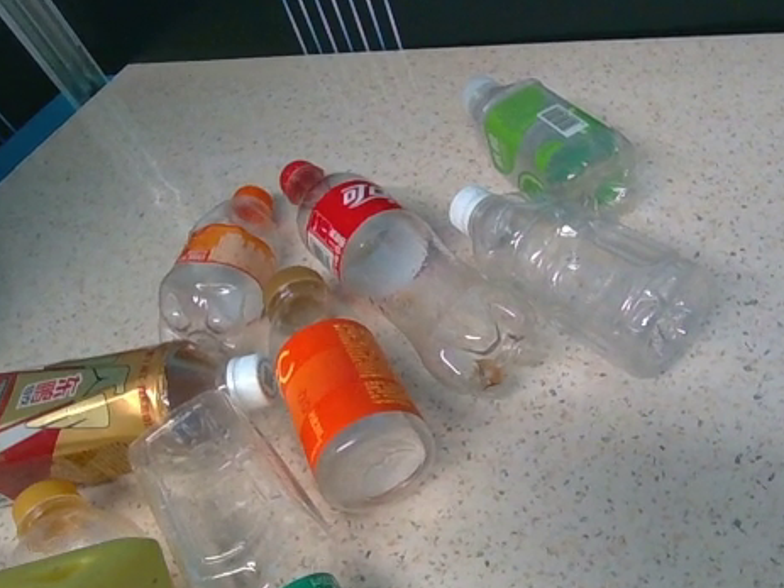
Q1. Starting a slow downward pan at the top of the picture, which would a viewer see before the other: the green-label bottle at (551, 141) or the orange-label bottle at (347, 412)?
A1. the green-label bottle

Q2. Pulling the green-label bottle at (551, 141) toward the side edge of the photo it's farthest from: left or right?
A2. left

Q3. Nudge the red-and-gold bottle at (51, 412) a little leftward in the picture: are the red-label bottle at (364, 226) and the red-and-gold bottle at (51, 412) then closer together or further apart?
A3. further apart

Q4. To approach the orange-capped bottle at (217, 260) from its side facing away from the gripper, should you come in from the left or right, in the camera's view?
A4. left

Q5. Looking from the bottom of the picture upward, is the red-and-gold bottle at (51, 412) seen earlier than the red-label bottle at (364, 226)?
A5. yes

Q6. If a tracker's offset is estimated x minus true x (rightward positive), and it put the estimate on the red-and-gold bottle at (51, 412) when the truth was the orange-label bottle at (347, 412), is the offset negative or positive?
A6. negative

